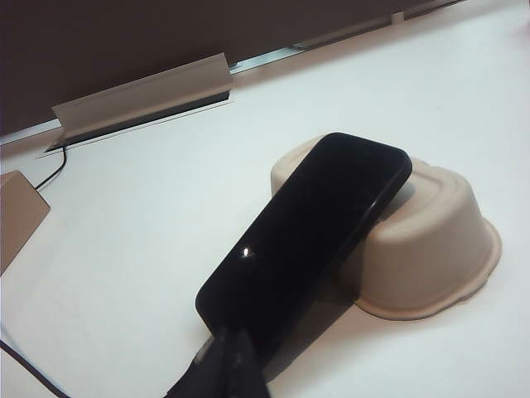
In the real world, how long is the black phone (meters)? Just the number. 0.149
How broad is the beige bowl (meters)? Just the number. 0.074
In the actual world, the beige bowl at x=431, y=252 is how far from the black phone at x=326, y=207 (meters)? Just the number. 0.066
